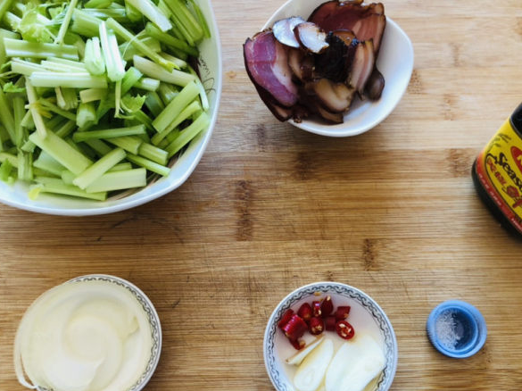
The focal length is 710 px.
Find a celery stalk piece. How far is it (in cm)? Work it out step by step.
Pixel: (39, 50)
Edges: (4, 46), (77, 53)
Size in the image = √((77 - 4)² + (53 - 46)²) = 73 px
Actual size ≈ 3.6 cm
Depth = focal length × actual size / size in the image = 710 × 3.6 / 73 = 35.0 cm
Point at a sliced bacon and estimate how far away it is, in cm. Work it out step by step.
Pixel: (270, 68)
Edges: (253, 36), (290, 106)
Size in the image = √((290 - 253)² + (106 - 36)²) = 79 px
Actual size ≈ 4.2 cm
Depth = focal length × actual size / size in the image = 710 × 4.2 / 79 = 37.7 cm
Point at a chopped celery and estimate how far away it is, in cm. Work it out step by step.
Pixel: (67, 79)
Edges: (29, 78), (105, 82)
Size in the image = √((105 - 29)² + (82 - 78)²) = 76 px
Actual size ≈ 3.7 cm
Depth = focal length × actual size / size in the image = 710 × 3.7 / 76 = 34.6 cm
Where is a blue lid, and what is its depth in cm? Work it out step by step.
Pixel: (456, 328)
Edges: (431, 311), (483, 345)
Size in the image = √((483 - 431)² + (345 - 311)²) = 62 px
Actual size ≈ 3.4 cm
Depth = focal length × actual size / size in the image = 710 × 3.4 / 62 = 38.9 cm
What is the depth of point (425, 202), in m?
0.406
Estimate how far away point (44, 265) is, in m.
0.396
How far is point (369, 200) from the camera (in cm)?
40.5
